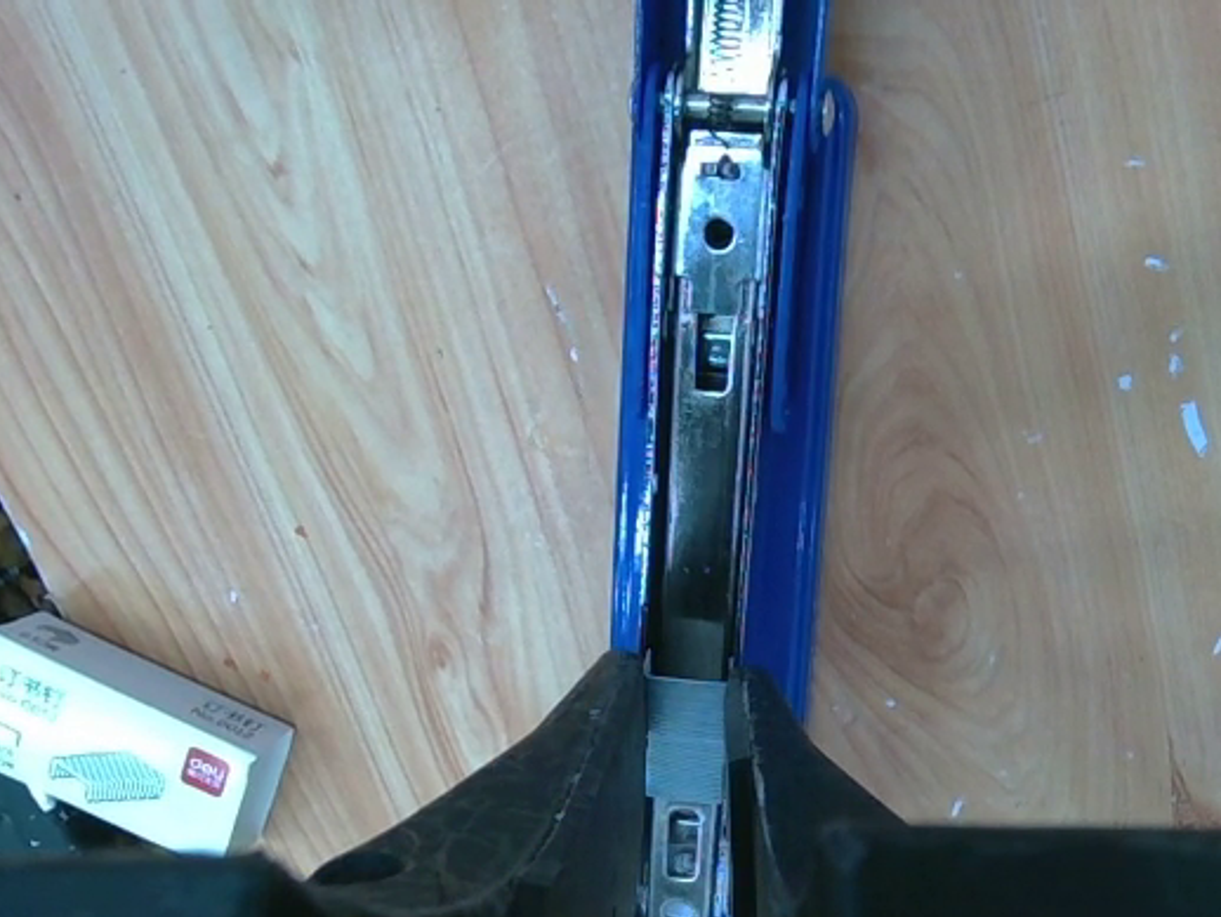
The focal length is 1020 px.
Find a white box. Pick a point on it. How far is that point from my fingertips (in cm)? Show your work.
Where the fingertips would meet: pixel (684, 683), depth ≈ 14.9 cm
White box: pixel (128, 743), depth ≈ 18.6 cm
Ahead = object depth - fingertip depth = 18.6 - 14.9 = 3.7 cm
Right of the fingertips ≈ -10.4 cm
Down from the fingertips ≈ 1.6 cm
Total distance = √(ahead² + right² + down²) = √(3.7² + (-10.4)² + 1.6²) = 11.2 cm
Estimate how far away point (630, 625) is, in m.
0.156
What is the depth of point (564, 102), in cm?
15.3
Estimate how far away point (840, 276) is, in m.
0.154
